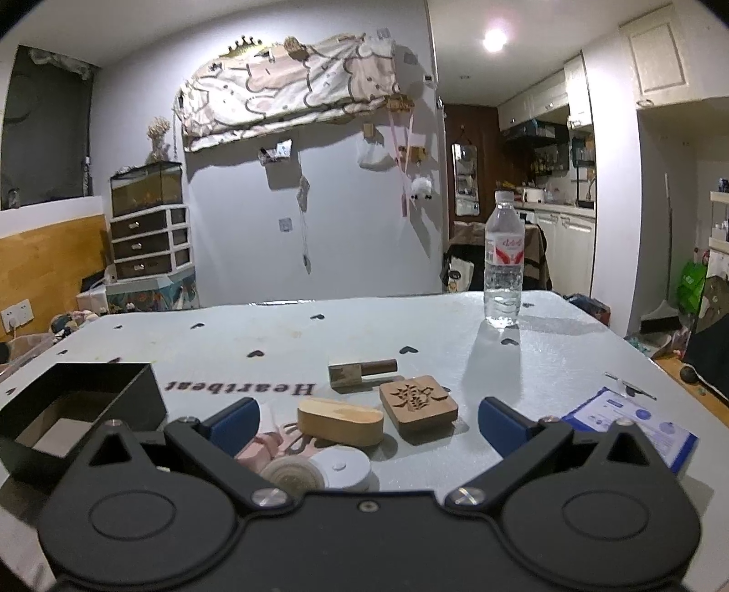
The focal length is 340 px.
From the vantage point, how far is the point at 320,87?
114.1cm

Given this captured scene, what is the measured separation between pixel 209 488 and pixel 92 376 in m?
0.409

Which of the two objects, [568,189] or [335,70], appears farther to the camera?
[568,189]

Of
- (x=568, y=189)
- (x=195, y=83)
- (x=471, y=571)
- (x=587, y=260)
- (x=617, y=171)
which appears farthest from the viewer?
(x=568, y=189)

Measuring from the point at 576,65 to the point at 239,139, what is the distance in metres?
2.057

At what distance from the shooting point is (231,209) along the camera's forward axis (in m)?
1.347

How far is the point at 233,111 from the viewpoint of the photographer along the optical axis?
3.802ft

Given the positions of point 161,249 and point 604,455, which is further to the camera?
point 161,249

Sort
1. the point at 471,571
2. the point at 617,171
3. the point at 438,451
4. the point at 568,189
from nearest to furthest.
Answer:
the point at 471,571, the point at 438,451, the point at 617,171, the point at 568,189

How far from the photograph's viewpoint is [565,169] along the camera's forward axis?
2544mm

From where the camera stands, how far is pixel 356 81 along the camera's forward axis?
1132 millimetres

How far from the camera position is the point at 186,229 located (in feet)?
4.368

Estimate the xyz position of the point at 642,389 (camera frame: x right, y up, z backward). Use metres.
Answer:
(0.341, -0.093, -0.320)

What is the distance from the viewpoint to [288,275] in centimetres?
143.5

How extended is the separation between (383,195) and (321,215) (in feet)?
0.881

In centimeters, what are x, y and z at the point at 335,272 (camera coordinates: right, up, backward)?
(-15.3, 18.5, -143.0)

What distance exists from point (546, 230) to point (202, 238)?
2348 millimetres

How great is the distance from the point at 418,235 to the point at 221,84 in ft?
3.664

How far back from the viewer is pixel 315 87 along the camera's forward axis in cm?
114.1

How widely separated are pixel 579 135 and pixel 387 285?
2.108 m

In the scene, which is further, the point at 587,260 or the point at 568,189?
the point at 568,189

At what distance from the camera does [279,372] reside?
44.8 cm

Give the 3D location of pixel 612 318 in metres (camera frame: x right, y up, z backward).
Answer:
(1.384, -0.019, -1.600)
